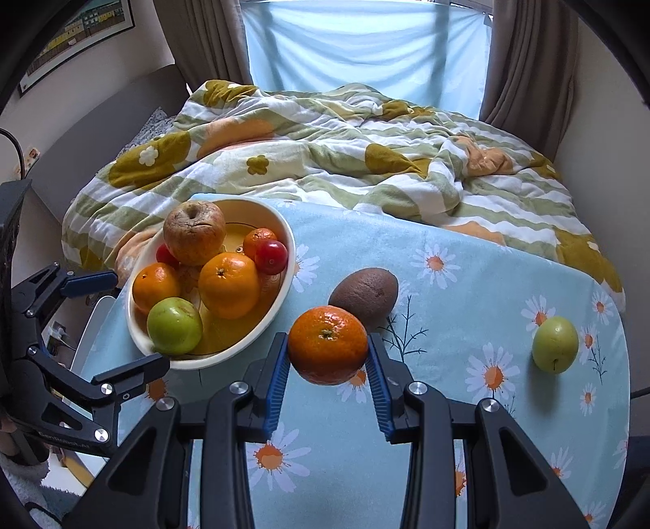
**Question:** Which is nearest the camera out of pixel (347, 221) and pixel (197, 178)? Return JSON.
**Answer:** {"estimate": "pixel (347, 221)"}

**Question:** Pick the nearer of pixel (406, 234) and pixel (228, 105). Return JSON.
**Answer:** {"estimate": "pixel (406, 234)"}

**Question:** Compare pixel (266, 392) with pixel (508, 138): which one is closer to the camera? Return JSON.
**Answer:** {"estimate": "pixel (266, 392)"}

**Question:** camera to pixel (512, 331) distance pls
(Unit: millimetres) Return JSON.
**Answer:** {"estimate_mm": 193}

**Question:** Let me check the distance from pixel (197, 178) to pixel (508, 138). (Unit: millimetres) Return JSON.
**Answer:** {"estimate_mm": 1202}

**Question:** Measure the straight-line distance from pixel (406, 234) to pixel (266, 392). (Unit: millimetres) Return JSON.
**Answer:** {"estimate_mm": 235}

